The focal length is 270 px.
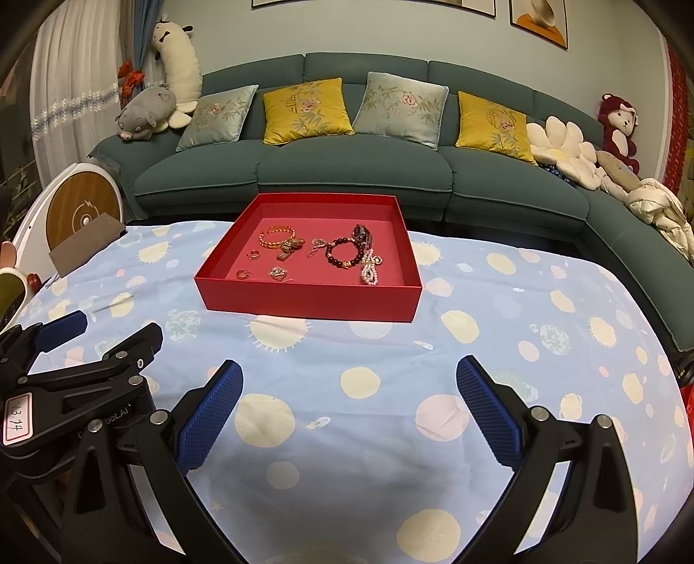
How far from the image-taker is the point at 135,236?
1.375ft

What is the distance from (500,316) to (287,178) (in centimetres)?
82.3

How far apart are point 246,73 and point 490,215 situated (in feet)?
5.159

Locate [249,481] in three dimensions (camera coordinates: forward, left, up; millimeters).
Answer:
(151, 75, -152)

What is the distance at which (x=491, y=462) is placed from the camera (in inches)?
6.24

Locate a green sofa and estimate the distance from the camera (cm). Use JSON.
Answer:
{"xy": [347, 165], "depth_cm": 86.7}

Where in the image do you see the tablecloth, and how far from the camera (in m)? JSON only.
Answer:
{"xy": [477, 347], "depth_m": 0.254}

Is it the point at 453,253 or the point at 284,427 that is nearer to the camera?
the point at 284,427

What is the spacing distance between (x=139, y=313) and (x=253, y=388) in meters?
0.211

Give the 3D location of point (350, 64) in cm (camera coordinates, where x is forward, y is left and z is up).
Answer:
(113.0, -1.9, 120.9)

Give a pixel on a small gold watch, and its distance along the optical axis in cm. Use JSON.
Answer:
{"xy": [288, 250], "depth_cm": 37.1}

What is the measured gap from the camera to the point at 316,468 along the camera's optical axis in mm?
165

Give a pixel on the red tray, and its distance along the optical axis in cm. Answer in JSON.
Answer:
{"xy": [303, 306], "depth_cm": 27.2}

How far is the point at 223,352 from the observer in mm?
245

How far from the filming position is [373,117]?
3.596ft

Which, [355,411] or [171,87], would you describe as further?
[171,87]

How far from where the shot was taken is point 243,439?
7.04 inches

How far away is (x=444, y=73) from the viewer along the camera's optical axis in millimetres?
1092

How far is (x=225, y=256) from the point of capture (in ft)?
1.087

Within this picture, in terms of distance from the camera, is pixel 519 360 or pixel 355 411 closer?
pixel 355 411

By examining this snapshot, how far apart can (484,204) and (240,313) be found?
888mm
